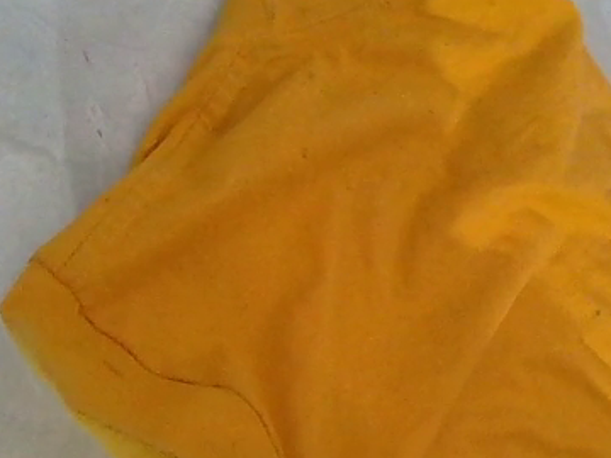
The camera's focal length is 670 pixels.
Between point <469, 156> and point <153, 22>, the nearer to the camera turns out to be point <153, 22>.
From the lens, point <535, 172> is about 31.6 cm away.
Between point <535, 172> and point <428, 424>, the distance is 12.9 cm.
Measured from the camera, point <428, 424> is 27.9 cm away.
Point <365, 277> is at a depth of 27.7 cm.
